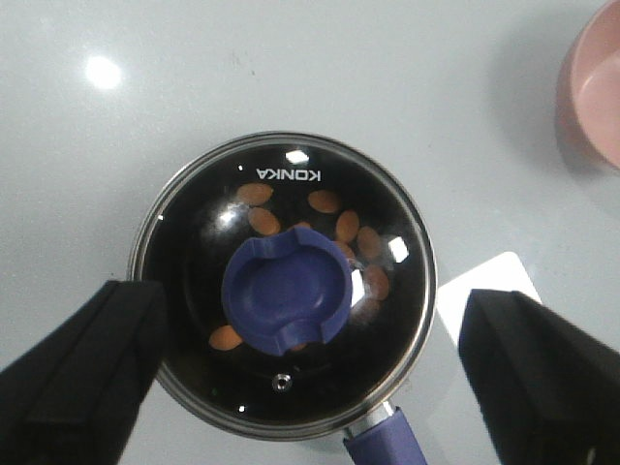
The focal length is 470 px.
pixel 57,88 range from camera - 36.2cm
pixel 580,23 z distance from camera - 38.1cm
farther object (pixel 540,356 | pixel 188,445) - pixel 188,445
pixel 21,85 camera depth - 36.1cm
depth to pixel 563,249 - 37.1cm
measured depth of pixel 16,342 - 34.7cm
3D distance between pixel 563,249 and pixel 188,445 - 31.9cm
